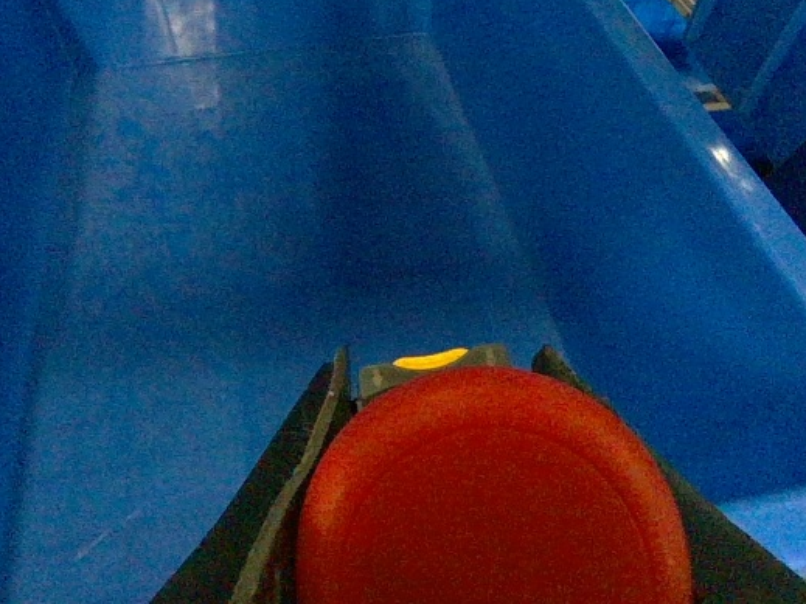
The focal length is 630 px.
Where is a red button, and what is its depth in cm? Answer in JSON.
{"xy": [494, 496], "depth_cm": 6.2}
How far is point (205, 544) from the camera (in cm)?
6.4
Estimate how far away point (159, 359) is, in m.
0.37
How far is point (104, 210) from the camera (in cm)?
43.9
